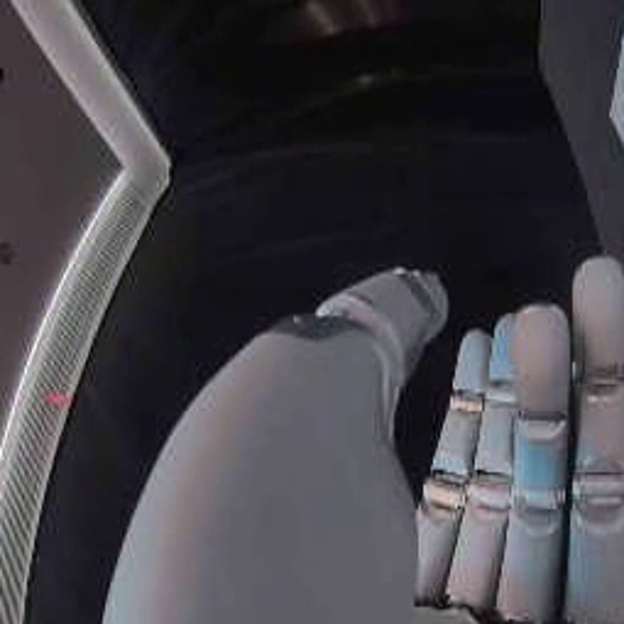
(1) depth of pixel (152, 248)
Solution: From the viewpoint of this photo, pixel (152, 248) is 48.5 inches away.
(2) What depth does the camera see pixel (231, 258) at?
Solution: The camera depth at pixel (231, 258) is 36.9 inches.
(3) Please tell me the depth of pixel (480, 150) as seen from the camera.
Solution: Pixel (480, 150) lies at roughly 27.4 inches from the camera.
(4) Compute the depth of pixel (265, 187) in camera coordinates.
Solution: The camera sees pixel (265, 187) at a depth of 40.2 inches.
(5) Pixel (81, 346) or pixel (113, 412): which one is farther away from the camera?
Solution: From the camera's viewpoint, the farther of pixel (81, 346) and pixel (113, 412) is pixel (81, 346).
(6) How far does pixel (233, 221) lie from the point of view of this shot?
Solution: Pixel (233, 221) lies at roughly 40.1 inches from the camera.
